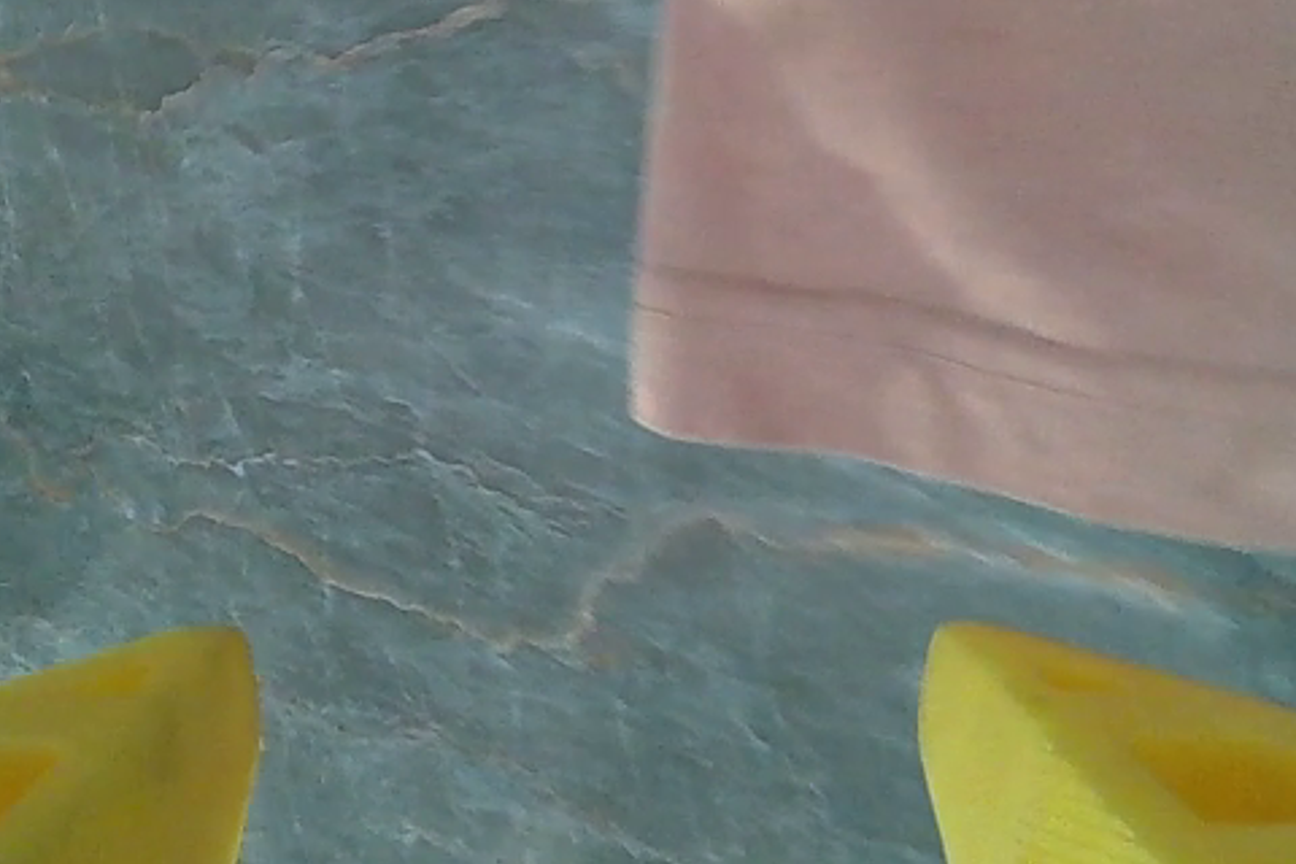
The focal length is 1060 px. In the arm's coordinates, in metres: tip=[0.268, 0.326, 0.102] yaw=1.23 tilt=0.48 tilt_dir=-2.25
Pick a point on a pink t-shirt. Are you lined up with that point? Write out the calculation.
Pink t-shirt: pixel (1043, 193)
Where the gripper would land: (813, 372)
Gap right in the image ≈ 0.029 m
Gap up in the image ≈ 0.030 m
Image right, in the arm's axes = (cos(yaw), sin(yaw)) = (cos(1.23), sin(1.23)) = (0.334, 0.942)
Image up, in the arm's axes = (-sin(yaw), cos(yaw)) = (-0.942, 0.334)
Move = gap right × image right + gap up × image up = 0.029 × (0.334, 0.942) + 0.030 × (-0.942, 0.334) = (-0.019, 0.037) m
Target = tip + move = (0.268, 0.326) + (-0.019, 0.037) = (0.249, 0.363) m
Length of the move = √((-0.019)² + 0.037²) = 0.042 m
Lined up (within 0.02 m)? 0.042 ≥ 0.02, so no
